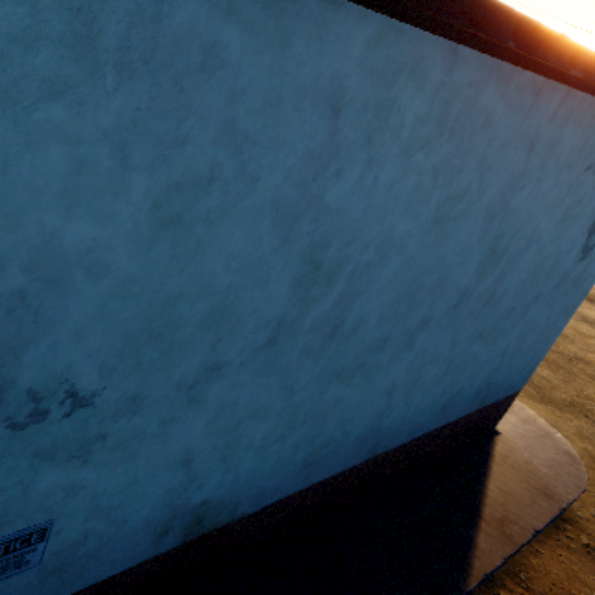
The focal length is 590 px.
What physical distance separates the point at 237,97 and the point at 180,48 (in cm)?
40

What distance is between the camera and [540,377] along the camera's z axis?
12.5 meters

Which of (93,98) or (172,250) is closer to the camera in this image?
(93,98)

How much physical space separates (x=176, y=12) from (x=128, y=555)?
3.71 meters

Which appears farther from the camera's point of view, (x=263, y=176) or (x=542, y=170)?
(x=542, y=170)

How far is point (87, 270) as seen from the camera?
2.47 m

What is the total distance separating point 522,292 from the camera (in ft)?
22.8

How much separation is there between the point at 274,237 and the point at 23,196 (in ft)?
4.99

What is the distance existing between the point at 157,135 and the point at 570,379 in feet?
40.1

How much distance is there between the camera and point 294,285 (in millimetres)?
3709

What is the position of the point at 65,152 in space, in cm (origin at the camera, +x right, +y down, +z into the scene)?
(-87, -54, 206)

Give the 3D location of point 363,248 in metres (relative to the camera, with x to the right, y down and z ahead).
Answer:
(0.40, -0.33, 4.03)

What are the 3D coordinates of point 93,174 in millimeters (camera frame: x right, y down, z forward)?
(-808, -485, 2204)

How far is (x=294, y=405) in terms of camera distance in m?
4.70

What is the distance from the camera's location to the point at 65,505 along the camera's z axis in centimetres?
337

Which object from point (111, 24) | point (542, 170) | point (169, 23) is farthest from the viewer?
point (542, 170)

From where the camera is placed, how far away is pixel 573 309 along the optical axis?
8.98m

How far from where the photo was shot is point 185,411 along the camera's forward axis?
3677 mm

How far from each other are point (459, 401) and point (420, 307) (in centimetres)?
291

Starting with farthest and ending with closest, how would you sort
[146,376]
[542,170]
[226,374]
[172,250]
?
[542,170], [226,374], [146,376], [172,250]

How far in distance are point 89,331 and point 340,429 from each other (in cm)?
340

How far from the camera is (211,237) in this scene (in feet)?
9.56

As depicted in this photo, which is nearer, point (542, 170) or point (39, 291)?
point (39, 291)
